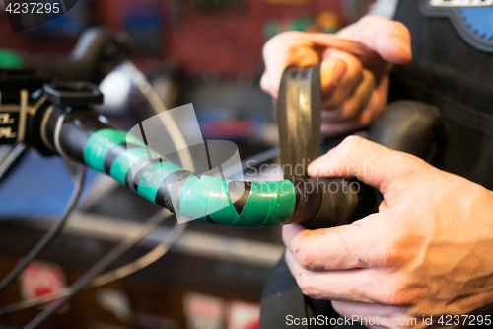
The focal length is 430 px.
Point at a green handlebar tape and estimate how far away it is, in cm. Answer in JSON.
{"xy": [192, 189], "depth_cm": 28.2}
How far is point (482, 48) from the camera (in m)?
0.379
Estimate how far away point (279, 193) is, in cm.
29.0
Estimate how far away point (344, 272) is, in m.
0.320
